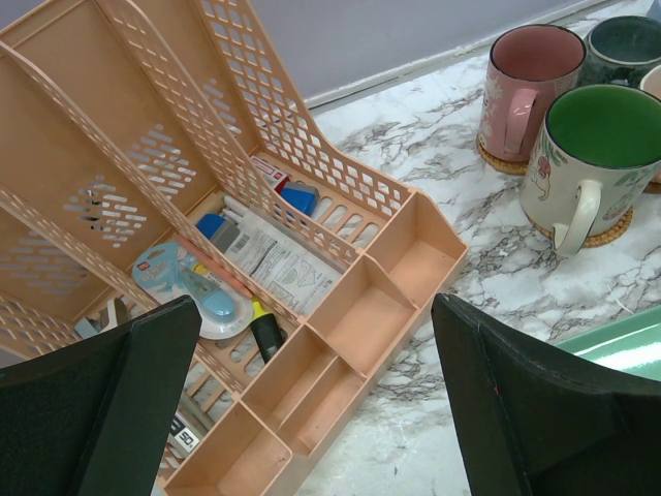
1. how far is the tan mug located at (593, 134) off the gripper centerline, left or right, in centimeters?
Right by 26.4 cm.
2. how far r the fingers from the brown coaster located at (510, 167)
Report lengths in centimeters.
40.6 cm.
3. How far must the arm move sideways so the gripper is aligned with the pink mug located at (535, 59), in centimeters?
Right by 22.0 cm.
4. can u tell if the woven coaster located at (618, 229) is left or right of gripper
Right.
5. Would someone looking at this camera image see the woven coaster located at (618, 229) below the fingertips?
No.
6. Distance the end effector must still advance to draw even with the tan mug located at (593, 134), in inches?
10.2 in.
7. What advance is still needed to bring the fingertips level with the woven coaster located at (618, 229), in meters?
0.199 m.
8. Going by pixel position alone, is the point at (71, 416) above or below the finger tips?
Below.
